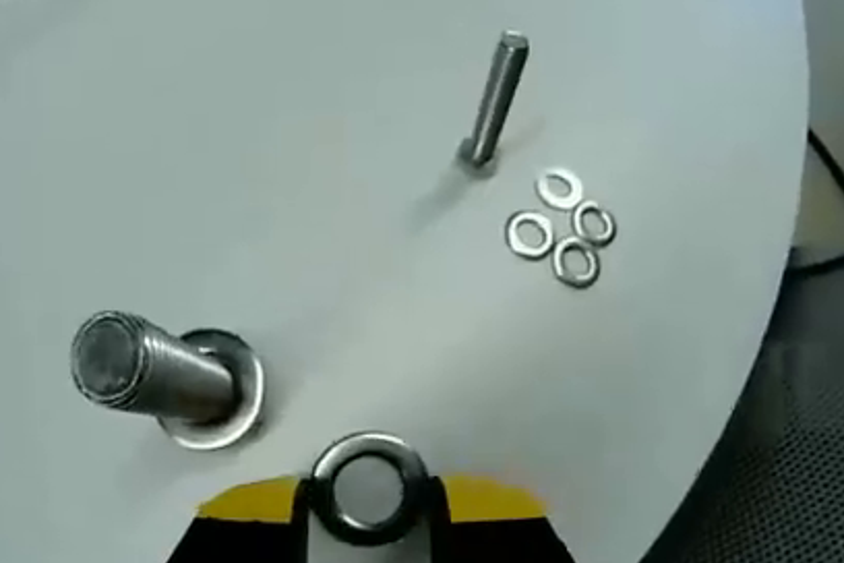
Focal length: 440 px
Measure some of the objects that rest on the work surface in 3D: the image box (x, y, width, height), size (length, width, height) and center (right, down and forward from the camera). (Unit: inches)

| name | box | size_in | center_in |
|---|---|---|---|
| thin metal bolt | [457, 31, 73, 141] | [0.5, 0.4, 2.4] | [1.0, -2.2, 5.5] |

